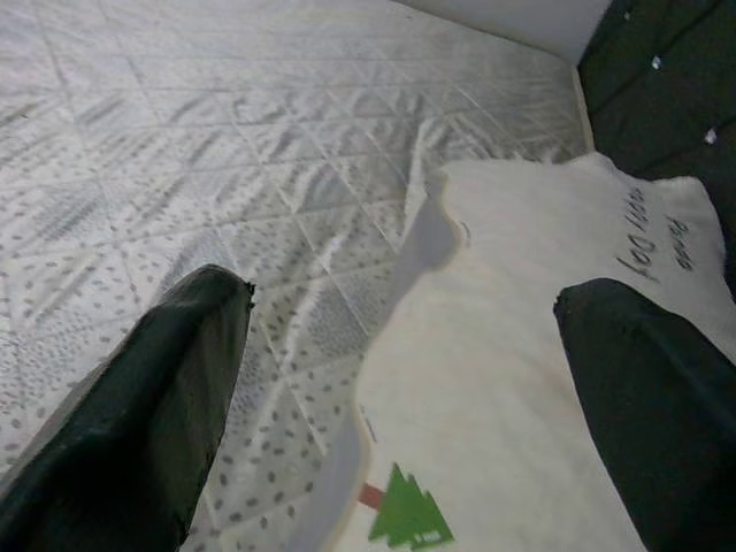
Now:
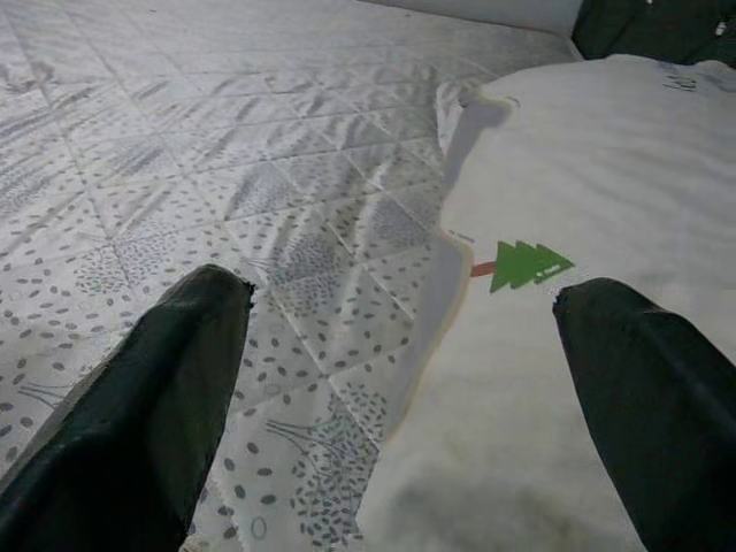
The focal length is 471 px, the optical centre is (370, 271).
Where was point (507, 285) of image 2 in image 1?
[385, 539]
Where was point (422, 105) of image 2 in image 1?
[398, 151]
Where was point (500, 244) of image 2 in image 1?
[395, 468]
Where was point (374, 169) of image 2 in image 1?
[327, 243]
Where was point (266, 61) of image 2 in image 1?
[239, 75]
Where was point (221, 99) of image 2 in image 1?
[178, 130]
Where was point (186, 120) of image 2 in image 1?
[133, 160]
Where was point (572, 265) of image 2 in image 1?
[451, 537]
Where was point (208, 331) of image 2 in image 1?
on the gripper
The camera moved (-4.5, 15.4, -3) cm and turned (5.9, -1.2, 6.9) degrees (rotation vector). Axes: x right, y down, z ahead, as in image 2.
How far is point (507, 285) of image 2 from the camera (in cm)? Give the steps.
Match in image 1: (385, 539)
Lens distortion: small
Without the rotation = (385, 539) rotated by (-5.9, 1.2, -6.9) degrees = (434, 603)
Parallax in y = 603 - 285 = 318 px
Pixels from centre = 603 - 271 = 332 px
Depth = (focal length · move down - pixels from centre · move ahead) / parallax = (471 · 15.4 - 332 · (-3)) / 318 = (7253.4 - (-996)) / 318 = 8249.4 / 318 = 25.9 cm
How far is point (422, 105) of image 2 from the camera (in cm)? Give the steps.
Match in image 1: (398, 151)
Lens distortion: small
Without the rotation = (398, 151) rotated by (-5.9, 1.2, -6.9) degrees = (396, 198)
Parallax in y = 198 - 105 = 93 px
Pixels from centre = 198 - 271 = -73 px
Depth = (focal length · move down - pixels from centre · move ahead) / parallax = (471 · 15.4 - (-73) · (-3)) / 93 = (7253.4 - 219) / 93 = 7034.4 / 93 = 75.6 cm
